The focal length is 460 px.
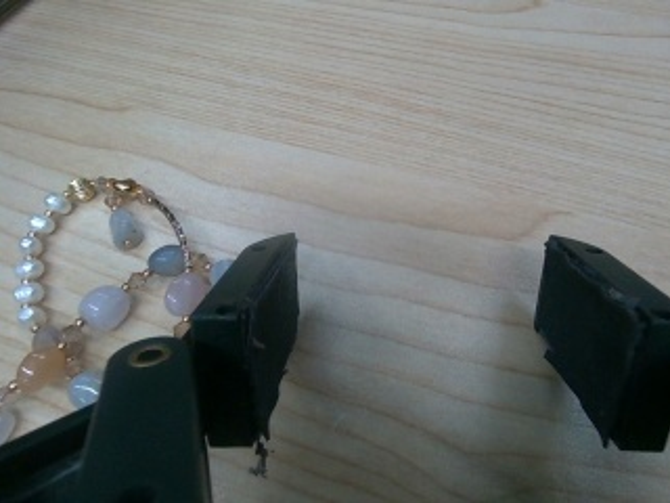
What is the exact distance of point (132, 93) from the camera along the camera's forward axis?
15.3cm

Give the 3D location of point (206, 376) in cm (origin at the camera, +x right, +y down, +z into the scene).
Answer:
(-1.9, 1.8, 6.8)

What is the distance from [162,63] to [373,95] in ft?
0.242

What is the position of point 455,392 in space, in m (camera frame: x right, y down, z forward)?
(0.027, 0.031, 0.098)

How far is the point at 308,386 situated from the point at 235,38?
0.414 ft

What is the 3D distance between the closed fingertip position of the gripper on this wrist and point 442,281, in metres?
0.008

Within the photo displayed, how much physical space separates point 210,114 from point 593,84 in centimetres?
12.5

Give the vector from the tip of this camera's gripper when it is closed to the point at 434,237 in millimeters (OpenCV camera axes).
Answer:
(8, -10, 7)

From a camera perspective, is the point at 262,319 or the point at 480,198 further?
the point at 480,198

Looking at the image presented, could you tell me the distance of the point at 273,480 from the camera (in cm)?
9.3

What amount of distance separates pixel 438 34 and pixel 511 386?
0.408ft

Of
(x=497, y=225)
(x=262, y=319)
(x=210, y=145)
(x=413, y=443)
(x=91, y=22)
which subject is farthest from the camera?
(x=91, y=22)

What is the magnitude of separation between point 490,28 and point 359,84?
0.056 meters

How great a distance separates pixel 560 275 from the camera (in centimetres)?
8.2

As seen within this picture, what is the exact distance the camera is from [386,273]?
11.4 cm

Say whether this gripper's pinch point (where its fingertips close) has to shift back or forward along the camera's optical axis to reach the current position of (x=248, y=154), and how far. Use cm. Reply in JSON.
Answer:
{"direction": "forward", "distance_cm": 2.6}

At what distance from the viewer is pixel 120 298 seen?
0.361 feet

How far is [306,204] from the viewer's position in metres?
0.126

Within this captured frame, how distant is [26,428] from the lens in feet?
0.332

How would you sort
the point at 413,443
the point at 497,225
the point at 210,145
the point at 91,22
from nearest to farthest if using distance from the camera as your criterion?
the point at 413,443, the point at 497,225, the point at 210,145, the point at 91,22

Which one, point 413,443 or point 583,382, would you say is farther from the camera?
point 413,443

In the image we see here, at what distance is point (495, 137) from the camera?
0.439ft

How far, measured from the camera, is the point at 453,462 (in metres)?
0.091

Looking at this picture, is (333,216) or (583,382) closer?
(583,382)

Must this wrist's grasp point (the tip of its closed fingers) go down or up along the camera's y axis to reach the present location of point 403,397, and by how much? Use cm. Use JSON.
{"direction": "down", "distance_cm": 2.5}

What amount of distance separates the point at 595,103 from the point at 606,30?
40mm

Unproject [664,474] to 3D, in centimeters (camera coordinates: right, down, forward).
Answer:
(6.7, 4.5, 8.6)
